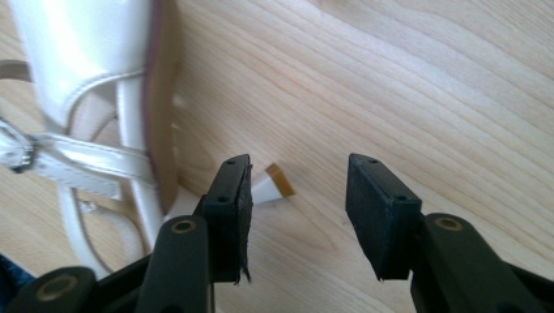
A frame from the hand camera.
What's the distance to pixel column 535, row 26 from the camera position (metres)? 0.136 metres
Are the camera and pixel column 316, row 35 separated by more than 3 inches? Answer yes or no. Yes
